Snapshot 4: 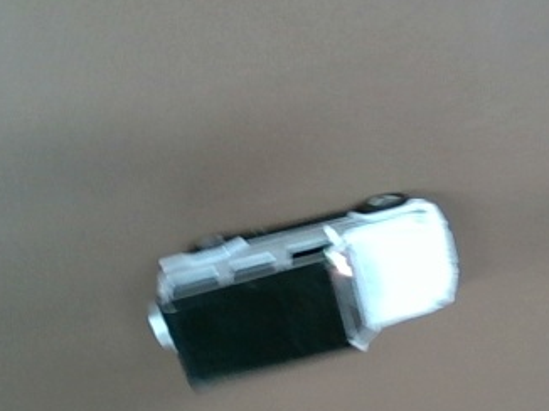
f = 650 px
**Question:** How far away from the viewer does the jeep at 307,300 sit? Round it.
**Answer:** approximately 0.26 m

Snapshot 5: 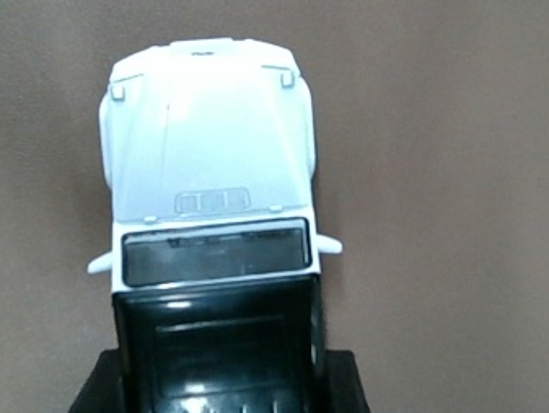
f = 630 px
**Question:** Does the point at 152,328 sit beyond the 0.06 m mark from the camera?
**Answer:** yep

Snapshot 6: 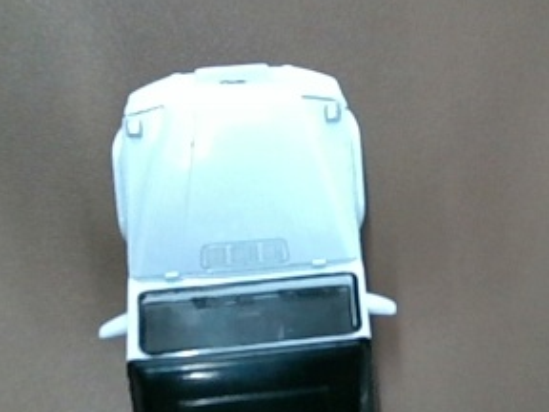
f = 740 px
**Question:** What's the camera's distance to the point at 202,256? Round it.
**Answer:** approximately 0.14 m

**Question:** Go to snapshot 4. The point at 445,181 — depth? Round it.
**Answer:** approximately 0.29 m

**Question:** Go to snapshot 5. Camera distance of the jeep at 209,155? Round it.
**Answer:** approximately 0.14 m

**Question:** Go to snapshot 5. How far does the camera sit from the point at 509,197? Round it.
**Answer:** approximately 0.19 m

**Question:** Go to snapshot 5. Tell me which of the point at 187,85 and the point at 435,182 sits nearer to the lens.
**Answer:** the point at 187,85

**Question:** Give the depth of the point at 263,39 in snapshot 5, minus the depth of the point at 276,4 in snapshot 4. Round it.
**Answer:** -0.10 m

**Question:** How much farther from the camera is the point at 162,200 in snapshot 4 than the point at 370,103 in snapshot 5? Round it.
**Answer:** 0.12 m

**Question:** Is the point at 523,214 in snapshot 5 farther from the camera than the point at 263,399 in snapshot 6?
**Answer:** yep

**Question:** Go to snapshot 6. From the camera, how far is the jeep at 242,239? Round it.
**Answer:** approximately 0.14 m

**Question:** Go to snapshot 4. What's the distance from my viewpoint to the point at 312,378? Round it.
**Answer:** approximately 0.32 m

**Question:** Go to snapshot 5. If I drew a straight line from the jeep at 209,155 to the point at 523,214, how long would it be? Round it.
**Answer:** approximately 0.10 m

